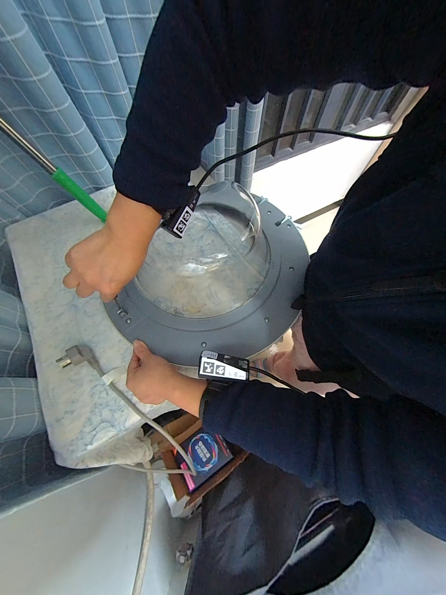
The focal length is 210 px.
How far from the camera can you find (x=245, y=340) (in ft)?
1.308

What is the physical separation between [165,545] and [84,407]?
60.5 centimetres

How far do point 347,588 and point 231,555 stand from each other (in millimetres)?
181

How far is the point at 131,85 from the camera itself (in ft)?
1.491

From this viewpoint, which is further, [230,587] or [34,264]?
[34,264]

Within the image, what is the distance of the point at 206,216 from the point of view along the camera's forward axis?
549 mm

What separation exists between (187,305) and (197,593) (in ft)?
1.397

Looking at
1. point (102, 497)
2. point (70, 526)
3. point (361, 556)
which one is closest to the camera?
point (361, 556)

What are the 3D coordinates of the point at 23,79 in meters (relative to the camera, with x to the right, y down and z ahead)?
(-0.354, -0.388, 0.368)

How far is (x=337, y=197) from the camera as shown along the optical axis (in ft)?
4.893

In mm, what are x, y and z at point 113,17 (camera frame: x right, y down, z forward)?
(-196, -499, 370)

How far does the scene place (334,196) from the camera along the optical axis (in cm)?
148.4

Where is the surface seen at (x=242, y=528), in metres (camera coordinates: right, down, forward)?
(0.035, 0.417, 0.375)

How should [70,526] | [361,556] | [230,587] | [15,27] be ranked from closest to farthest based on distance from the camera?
[361,556] < [230,587] < [15,27] < [70,526]

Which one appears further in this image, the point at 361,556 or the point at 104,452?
the point at 104,452

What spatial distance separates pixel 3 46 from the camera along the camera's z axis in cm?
33.1

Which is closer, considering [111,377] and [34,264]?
[111,377]

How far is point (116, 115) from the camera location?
48.0 cm

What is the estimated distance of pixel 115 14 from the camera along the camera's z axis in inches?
14.45

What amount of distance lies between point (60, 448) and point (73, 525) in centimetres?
31.2

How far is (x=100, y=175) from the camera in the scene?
563mm

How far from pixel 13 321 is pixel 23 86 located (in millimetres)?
438

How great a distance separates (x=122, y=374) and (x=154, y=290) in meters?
0.175
